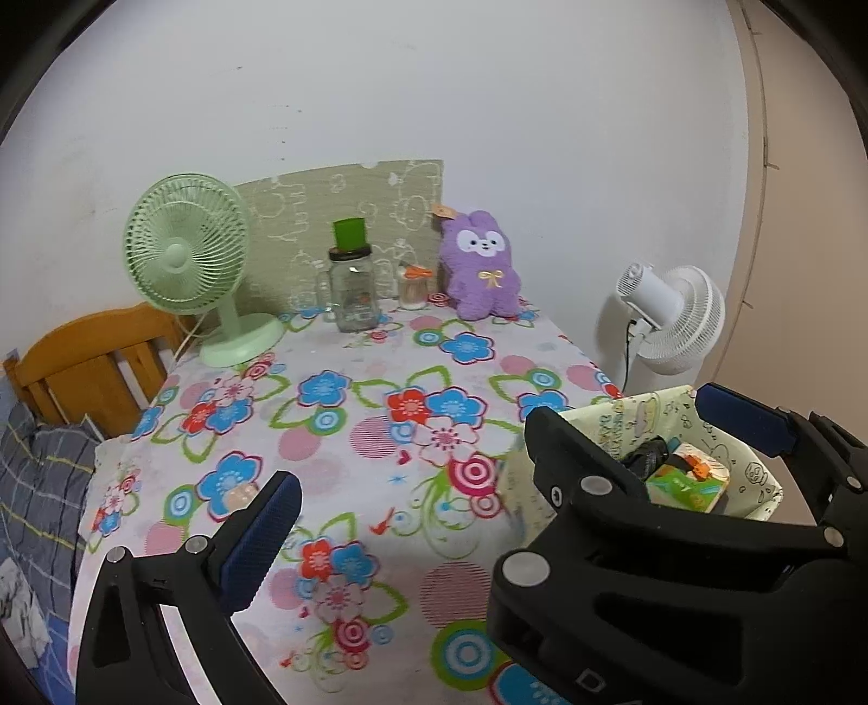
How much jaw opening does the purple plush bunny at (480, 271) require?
11.7 cm
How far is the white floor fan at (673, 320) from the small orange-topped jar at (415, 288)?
59.0 cm
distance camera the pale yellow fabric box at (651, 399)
24.6 cm
